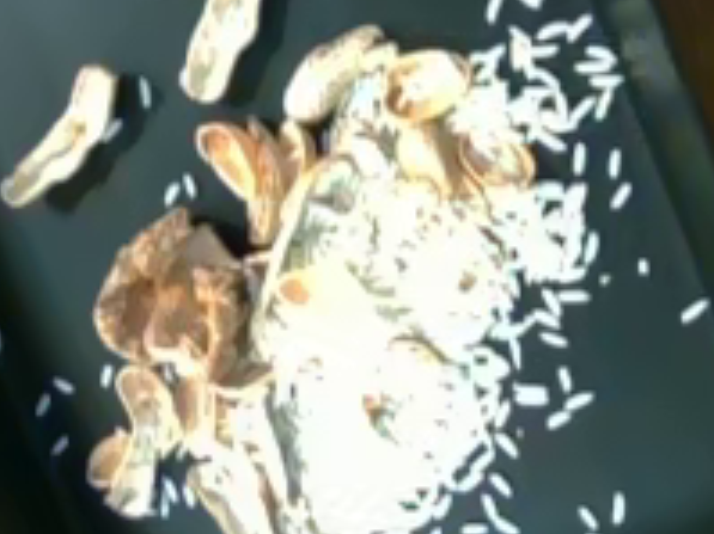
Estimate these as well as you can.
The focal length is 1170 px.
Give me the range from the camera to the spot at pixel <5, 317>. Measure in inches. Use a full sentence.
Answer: The estimated depth of the spot at pixel <5, 317> from the camera is 11.5 inches.
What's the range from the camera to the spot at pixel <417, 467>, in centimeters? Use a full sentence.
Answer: The spot at pixel <417, 467> is at a depth of 27.4 centimeters.
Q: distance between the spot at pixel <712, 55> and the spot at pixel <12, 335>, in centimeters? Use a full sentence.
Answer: The actual distance between the spot at pixel <712, 55> and the spot at pixel <12, 335> is close to 17.8 centimeters.
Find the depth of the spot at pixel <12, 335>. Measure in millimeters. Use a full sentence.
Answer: Seen from the camera, the spot at pixel <12, 335> lies at a depth of 292 millimeters.
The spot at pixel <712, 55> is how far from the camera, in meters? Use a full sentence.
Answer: The range from the camera to the spot at pixel <712, 55> is 0.251 meters.
